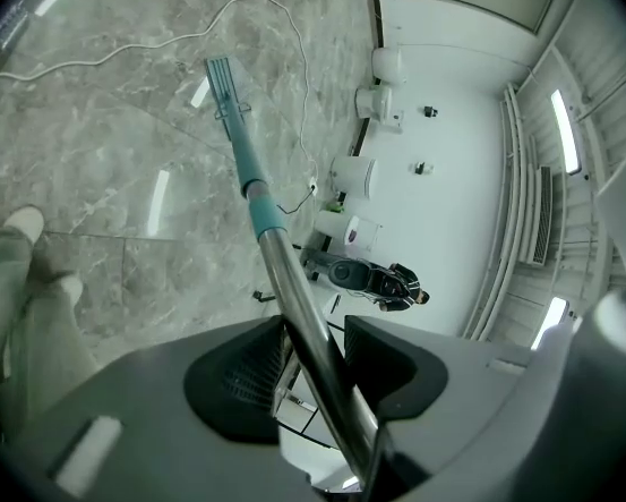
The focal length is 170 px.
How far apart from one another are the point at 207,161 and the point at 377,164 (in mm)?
1741

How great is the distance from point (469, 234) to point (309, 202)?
2.342 metres

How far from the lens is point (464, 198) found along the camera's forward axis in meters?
1.946

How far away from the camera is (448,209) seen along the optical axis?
6.712 feet

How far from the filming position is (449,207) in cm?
203.8

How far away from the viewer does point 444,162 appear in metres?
2.007

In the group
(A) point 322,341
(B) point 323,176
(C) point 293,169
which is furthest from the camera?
(B) point 323,176

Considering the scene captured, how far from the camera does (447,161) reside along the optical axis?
6.512 ft

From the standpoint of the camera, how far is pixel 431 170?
6.612 ft

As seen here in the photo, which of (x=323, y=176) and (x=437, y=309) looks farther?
(x=437, y=309)

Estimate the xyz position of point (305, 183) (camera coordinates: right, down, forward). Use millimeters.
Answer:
(-68, -574, 1372)

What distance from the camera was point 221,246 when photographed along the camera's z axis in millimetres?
812

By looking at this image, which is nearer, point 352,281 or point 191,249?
point 191,249

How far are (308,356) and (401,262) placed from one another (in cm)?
258.6

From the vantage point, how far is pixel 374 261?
245.0cm

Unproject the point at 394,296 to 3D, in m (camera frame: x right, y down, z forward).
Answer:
(0.819, 0.468, 1.619)

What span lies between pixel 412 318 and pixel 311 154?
2576 millimetres

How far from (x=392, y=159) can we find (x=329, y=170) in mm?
1248

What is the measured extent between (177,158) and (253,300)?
1094 millimetres

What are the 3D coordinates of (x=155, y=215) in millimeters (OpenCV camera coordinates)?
(-547, -111, 461)

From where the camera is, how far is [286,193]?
1.186m

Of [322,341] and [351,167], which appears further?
[351,167]

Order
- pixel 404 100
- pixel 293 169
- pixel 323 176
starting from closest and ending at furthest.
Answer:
pixel 293 169 → pixel 323 176 → pixel 404 100
